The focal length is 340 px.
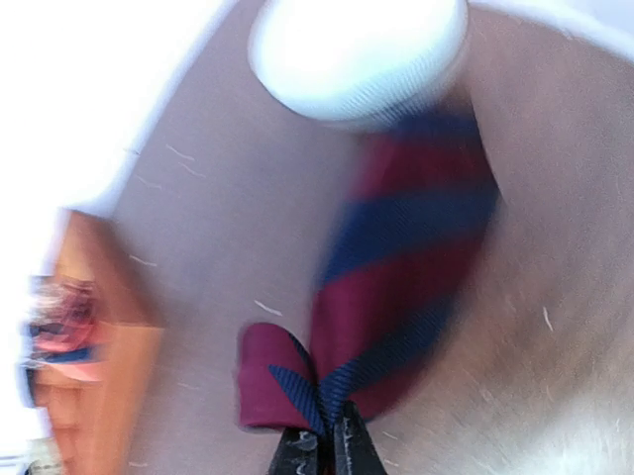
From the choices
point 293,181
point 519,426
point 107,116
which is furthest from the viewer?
point 107,116

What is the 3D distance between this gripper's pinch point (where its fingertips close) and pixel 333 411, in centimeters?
1.2

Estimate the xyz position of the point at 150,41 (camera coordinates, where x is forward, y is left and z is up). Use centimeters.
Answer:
(34.0, 21.8, 24.7)

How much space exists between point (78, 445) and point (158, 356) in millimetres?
232

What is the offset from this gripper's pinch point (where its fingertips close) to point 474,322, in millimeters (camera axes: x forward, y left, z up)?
(54, -71, 13)

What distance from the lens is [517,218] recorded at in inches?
5.65

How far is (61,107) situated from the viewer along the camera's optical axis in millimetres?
309

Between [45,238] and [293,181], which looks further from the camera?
[45,238]

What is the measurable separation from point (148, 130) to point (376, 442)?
1.353 feet

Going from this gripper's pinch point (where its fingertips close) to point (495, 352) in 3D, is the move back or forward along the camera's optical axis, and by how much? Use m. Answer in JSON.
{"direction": "forward", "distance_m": 0.045}

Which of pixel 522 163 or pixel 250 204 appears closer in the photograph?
pixel 522 163

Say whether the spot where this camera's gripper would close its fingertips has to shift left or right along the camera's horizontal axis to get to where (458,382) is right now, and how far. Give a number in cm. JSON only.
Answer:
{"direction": "right", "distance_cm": 6.5}

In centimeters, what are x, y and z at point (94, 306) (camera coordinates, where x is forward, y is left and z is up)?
(24.3, 19.8, -6.2)

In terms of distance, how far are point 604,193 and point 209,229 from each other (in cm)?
26.7

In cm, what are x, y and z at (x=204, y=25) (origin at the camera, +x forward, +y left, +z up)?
(36.8, 15.5, 27.8)

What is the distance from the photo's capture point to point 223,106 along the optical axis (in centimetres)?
28.8

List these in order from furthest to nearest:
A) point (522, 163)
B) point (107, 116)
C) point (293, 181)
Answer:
point (107, 116), point (293, 181), point (522, 163)

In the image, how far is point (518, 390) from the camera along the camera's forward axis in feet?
0.416

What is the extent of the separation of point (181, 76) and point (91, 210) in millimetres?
233

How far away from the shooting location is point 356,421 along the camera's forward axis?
7.7 cm

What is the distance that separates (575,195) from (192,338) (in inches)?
10.89

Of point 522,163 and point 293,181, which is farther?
point 293,181

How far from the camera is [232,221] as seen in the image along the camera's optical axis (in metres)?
0.248

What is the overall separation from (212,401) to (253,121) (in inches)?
8.83

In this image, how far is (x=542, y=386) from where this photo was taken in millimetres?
121

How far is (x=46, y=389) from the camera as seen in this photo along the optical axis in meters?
0.342

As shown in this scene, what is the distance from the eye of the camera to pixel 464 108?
16.7 cm
